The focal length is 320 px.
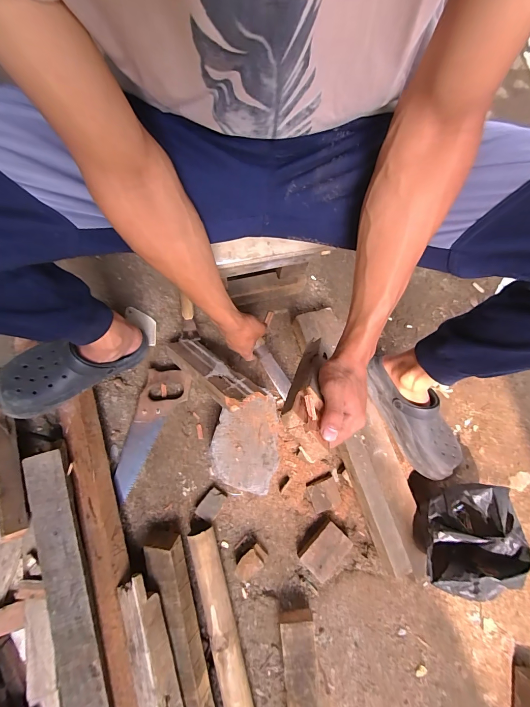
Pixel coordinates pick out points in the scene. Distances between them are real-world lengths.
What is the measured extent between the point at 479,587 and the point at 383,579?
178mm

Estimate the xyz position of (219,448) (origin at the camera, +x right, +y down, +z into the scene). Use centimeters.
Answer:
(-8.5, 18.0, 61.2)

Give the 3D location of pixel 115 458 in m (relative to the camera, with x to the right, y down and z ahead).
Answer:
(-0.309, 0.217, 0.667)

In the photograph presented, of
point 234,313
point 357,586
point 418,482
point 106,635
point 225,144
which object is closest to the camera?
point 225,144

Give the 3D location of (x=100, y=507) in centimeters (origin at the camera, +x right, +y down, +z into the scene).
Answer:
(-29.6, 27.7, 58.2)

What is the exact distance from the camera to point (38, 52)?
203mm

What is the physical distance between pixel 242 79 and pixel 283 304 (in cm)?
52.7

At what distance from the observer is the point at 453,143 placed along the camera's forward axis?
27.8 centimetres

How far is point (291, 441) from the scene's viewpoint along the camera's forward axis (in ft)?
2.263

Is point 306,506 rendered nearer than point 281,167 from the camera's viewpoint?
No

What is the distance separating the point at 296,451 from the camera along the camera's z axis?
686 mm

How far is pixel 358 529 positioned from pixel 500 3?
0.755 metres

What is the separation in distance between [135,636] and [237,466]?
30.5cm

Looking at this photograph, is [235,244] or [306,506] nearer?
[235,244]

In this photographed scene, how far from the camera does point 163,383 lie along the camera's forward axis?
69.8 centimetres

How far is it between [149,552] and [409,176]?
0.685m

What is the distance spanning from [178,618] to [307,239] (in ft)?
2.107

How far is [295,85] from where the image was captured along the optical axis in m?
0.262

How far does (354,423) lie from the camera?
372 millimetres

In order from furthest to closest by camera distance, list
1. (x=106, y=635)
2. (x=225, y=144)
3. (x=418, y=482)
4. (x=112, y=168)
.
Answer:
1. (x=418, y=482)
2. (x=106, y=635)
3. (x=225, y=144)
4. (x=112, y=168)

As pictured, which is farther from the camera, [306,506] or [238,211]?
[306,506]

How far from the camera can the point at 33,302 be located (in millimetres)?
387

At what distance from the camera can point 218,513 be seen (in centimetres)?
65.5
